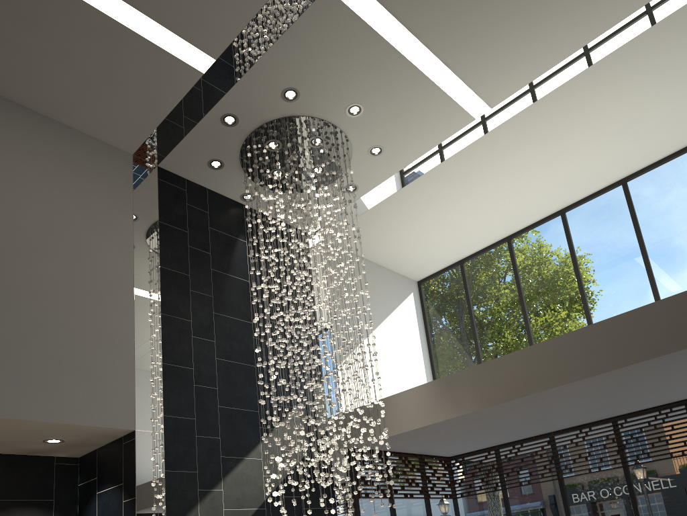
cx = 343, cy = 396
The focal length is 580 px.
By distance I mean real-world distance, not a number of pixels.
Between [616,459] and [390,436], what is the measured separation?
2939 mm

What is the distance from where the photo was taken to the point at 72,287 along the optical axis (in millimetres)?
5462

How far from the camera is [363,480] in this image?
7.52m

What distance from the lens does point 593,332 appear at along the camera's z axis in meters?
5.55

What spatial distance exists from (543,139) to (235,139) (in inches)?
143

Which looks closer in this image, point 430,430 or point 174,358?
point 174,358

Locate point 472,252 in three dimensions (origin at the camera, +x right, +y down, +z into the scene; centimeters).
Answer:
(209, -233, 936)

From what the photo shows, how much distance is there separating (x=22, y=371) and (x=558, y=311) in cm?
678

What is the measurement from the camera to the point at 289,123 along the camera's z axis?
244 inches

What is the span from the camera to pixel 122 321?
226 inches

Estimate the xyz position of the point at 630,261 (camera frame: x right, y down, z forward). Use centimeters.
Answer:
(380, -180, 766)

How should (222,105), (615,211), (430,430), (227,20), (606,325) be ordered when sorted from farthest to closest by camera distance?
(615,211) > (430,430) > (222,105) > (606,325) > (227,20)

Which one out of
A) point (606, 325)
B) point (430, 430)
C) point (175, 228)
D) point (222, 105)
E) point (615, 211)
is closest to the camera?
point (606, 325)

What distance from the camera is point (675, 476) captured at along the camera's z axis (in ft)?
22.9

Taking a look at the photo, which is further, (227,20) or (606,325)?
(606,325)

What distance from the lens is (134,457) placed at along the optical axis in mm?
5470

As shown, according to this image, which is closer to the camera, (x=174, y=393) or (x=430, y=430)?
(x=174, y=393)

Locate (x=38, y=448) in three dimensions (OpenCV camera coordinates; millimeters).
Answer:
(-3054, 513, 5794)

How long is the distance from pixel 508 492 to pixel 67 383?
6.07m

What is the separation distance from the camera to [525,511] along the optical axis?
27.0 feet

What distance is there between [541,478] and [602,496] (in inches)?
32.3

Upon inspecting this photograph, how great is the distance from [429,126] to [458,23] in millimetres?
1279

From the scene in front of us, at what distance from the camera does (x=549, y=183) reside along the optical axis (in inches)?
306
